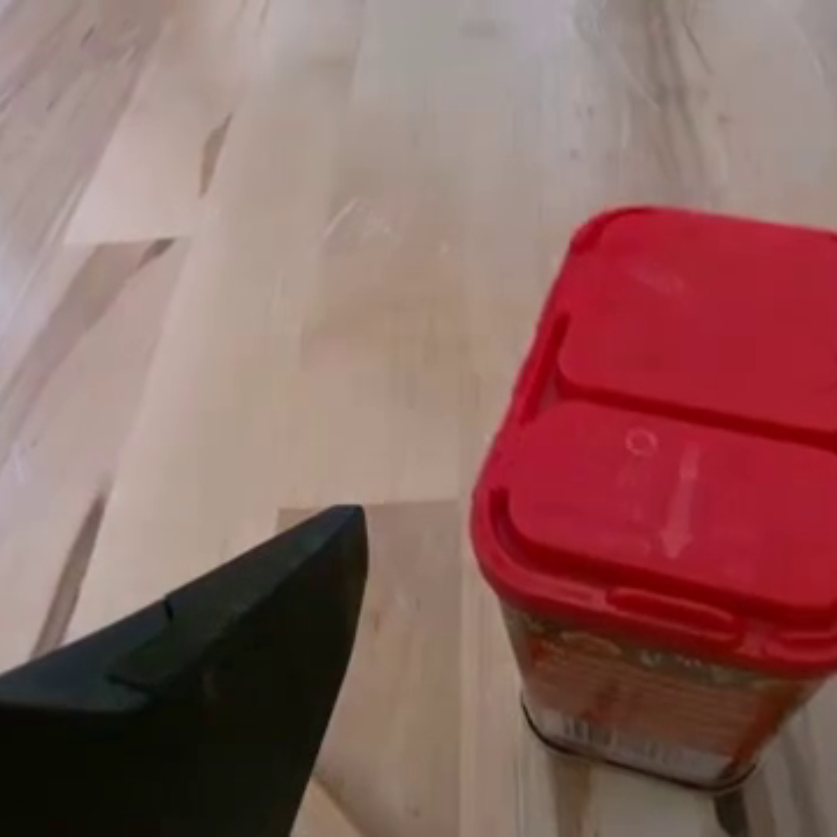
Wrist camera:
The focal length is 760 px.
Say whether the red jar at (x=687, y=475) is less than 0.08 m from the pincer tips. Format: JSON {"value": true}
